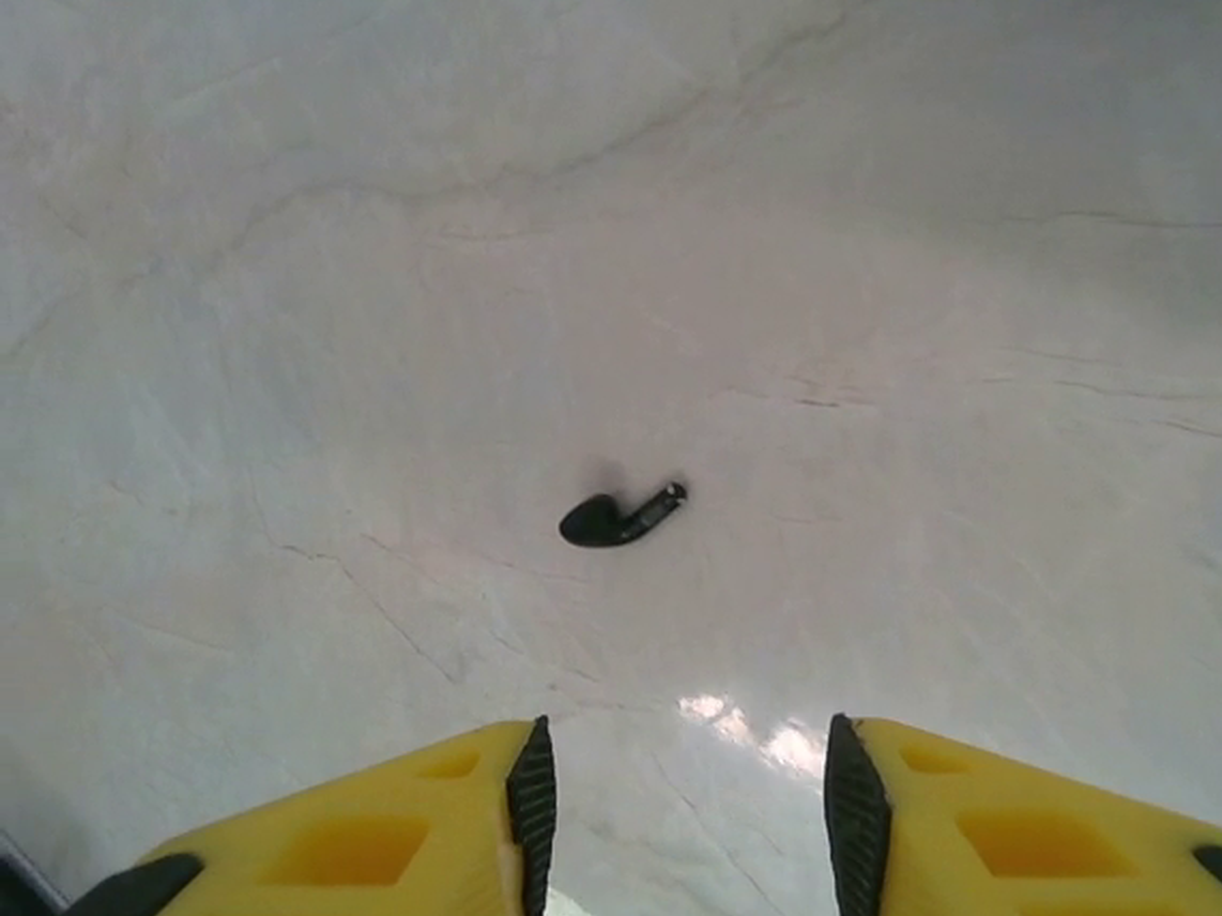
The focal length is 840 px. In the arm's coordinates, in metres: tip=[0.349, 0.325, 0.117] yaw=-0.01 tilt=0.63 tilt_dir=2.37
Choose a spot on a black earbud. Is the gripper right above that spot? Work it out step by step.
Black earbud: at (615, 518)
Spot straight below the gripper: (906, 589)
Gap right in the image ≈ -0.072 m
Gap up in the image ≈ 0.012 m
Image right, in the arm's axes = (cos(yaw), sin(yaw)) = (cos(-0.01), sin(-0.01)) = (1.000, -0.010)
Image up, in the arm's axes = (-sin(yaw), cos(yaw)) = (0.010, 1.000)
Move = gap right × image right + gap up × image up = -0.072 × (1.000, -0.010) + 0.012 × (0.010, 1.000) = (-0.072, 0.013) m
New position = tip + move = (0.349, 0.325) + (-0.072, 0.013) = (0.277, 0.338) m
Distance to move = √((-0.072)² + 0.013²) = 0.073 m
Lined up (within 0.02 m)? 0.073 ≥ 0.02, so no
